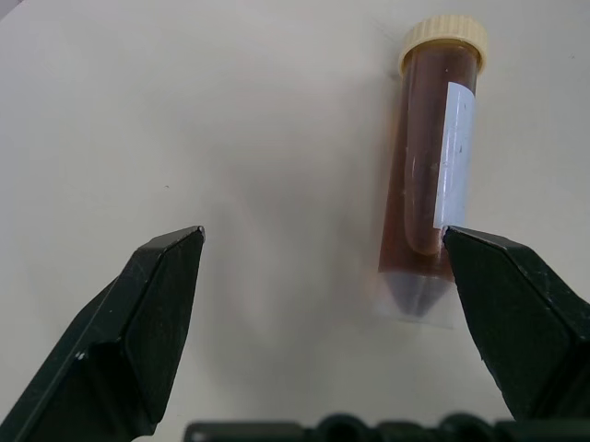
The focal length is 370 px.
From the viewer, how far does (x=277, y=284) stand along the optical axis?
138 millimetres

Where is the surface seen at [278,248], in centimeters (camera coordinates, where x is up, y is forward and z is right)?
(-1.1, 14.3, -0.5)

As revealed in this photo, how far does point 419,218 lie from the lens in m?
0.121

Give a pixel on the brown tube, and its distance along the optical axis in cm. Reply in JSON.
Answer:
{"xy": [429, 176], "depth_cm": 12.2}

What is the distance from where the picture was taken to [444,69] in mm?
131

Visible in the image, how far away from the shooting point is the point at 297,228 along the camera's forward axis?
0.145 m

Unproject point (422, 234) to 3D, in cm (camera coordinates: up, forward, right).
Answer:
(-0.4, 11.9, 4.3)

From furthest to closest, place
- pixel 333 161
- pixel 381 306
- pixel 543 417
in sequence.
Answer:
1. pixel 333 161
2. pixel 381 306
3. pixel 543 417

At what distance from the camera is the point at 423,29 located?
0.138 m

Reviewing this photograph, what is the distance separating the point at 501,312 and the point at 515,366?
1.1 cm

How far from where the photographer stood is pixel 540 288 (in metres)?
0.066

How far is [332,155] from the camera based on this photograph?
0.153 m

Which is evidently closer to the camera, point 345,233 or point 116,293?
point 116,293

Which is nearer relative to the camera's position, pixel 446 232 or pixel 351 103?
pixel 446 232

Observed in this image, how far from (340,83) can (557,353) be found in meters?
0.133

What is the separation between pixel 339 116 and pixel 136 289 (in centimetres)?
11.9

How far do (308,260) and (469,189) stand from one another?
0.228 ft

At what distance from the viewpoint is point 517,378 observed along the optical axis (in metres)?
0.071
